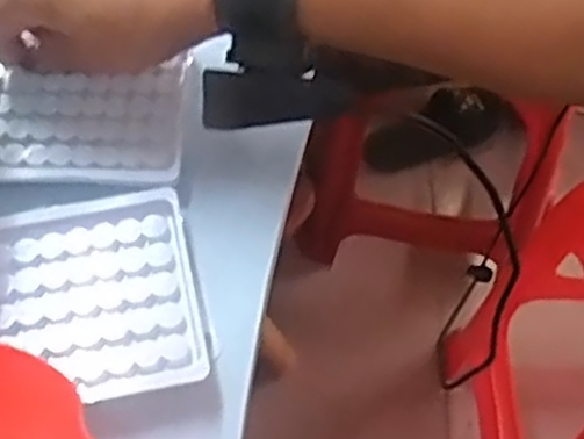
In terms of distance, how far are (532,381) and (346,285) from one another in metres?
0.278

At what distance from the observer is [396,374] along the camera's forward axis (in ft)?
3.806

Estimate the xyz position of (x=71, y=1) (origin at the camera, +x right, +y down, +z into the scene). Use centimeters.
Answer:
(-9.5, -9.4, 37.2)

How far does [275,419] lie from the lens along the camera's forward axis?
1.122 m

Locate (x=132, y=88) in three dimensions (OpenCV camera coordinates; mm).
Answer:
(-82, -67, 445)

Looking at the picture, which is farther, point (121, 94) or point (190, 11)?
point (121, 94)

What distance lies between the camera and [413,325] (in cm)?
118.1

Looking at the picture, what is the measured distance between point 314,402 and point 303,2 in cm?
83.9

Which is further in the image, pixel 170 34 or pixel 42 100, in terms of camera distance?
pixel 42 100

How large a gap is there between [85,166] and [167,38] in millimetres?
80

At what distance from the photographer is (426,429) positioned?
3.735ft

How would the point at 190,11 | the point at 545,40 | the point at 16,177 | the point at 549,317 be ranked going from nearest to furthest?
the point at 545,40, the point at 190,11, the point at 16,177, the point at 549,317

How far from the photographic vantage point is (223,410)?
368 mm

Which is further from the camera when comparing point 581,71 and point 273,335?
point 273,335

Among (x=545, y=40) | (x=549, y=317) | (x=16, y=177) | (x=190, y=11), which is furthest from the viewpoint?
(x=549, y=317)

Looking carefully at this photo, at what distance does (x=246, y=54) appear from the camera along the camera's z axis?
0.396 meters

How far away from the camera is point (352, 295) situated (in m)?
1.184

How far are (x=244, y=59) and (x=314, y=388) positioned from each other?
0.803 metres

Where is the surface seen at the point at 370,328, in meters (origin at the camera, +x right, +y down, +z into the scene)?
(0.109, 0.149, 1.175)

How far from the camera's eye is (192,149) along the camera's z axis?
0.419m

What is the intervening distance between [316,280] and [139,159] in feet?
2.555

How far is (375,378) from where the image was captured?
3.790 feet

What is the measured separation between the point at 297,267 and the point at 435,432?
0.289 m
